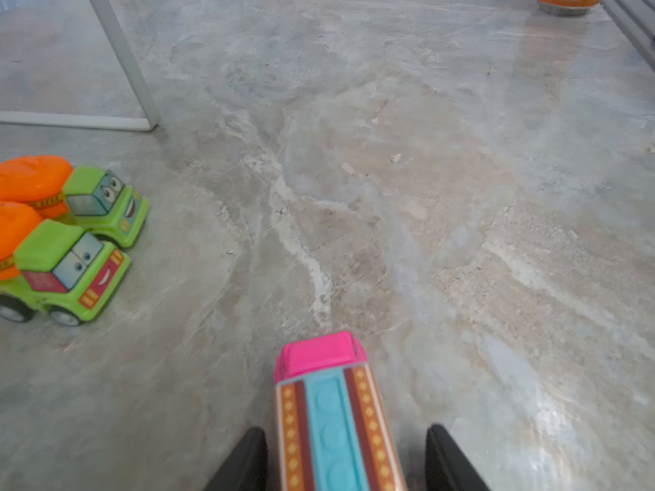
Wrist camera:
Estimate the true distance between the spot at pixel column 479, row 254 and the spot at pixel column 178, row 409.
The vector from the spot at pixel column 479, row 254 to the spot at pixel column 178, row 409 has a length of 13.2cm.
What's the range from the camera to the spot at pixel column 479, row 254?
Along the camera's viewing axis, the spot at pixel column 479, row 254 is 14.3cm out.
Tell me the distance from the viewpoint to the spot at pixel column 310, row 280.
From the viewpoint of this photo, the spot at pixel column 310, row 280 is 14.7cm away.
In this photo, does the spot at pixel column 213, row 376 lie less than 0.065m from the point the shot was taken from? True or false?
false
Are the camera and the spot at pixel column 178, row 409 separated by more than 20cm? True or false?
false
